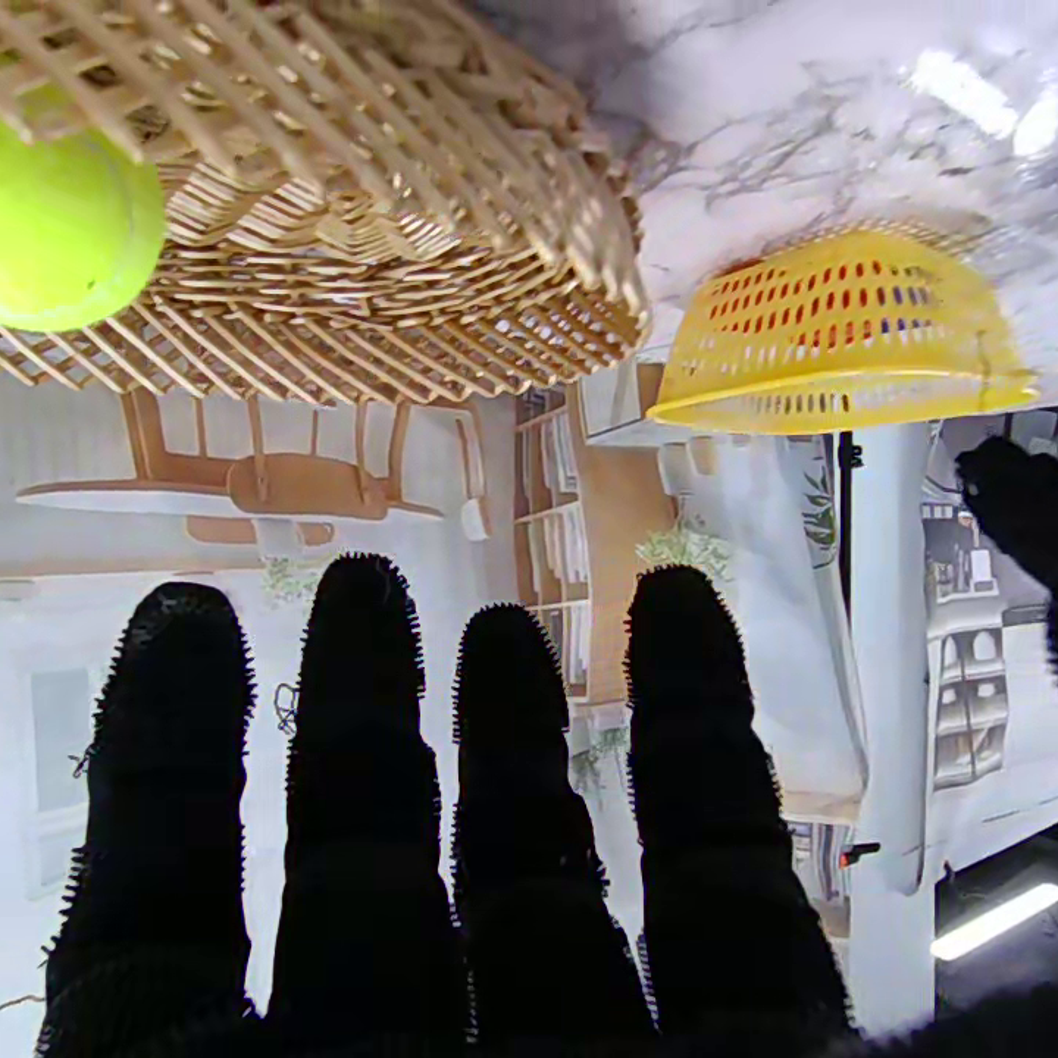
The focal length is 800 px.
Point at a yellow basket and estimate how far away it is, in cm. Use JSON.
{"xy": [845, 335], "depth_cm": 33.5}
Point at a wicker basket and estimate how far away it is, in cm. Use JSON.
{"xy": [394, 266], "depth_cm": 34.5}
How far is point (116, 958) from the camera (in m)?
0.09
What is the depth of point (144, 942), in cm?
8.9
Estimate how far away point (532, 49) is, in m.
0.22
